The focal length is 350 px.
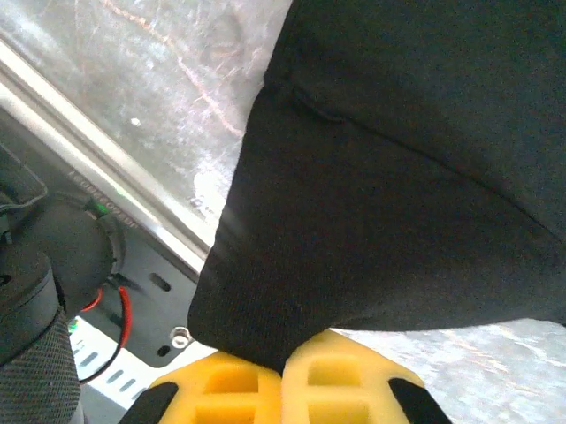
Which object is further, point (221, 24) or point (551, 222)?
point (551, 222)

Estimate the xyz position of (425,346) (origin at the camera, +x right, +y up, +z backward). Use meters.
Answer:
(0.105, -0.096, -0.246)

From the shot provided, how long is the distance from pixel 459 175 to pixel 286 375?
0.177 metres

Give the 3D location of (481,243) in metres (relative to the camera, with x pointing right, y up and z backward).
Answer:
(0.113, -0.017, -0.193)

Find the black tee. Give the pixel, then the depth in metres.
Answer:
[398, 177], 0.196 metres

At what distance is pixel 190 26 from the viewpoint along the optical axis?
17.6cm

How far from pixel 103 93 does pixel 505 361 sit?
321mm

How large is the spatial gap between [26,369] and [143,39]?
155 mm

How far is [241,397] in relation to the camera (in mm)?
60

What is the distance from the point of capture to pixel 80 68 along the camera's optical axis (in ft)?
0.589

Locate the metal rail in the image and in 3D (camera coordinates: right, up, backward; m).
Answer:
(115, 177), at (-0.094, 0.021, -0.199)

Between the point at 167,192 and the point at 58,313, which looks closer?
the point at 58,313

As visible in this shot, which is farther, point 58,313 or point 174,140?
point 174,140

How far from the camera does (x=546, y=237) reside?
20.2 centimetres

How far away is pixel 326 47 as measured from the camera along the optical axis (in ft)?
0.595

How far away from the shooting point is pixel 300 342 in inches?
3.18

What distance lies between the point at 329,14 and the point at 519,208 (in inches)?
6.08

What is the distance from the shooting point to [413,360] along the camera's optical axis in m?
0.250

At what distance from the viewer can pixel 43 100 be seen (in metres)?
0.184
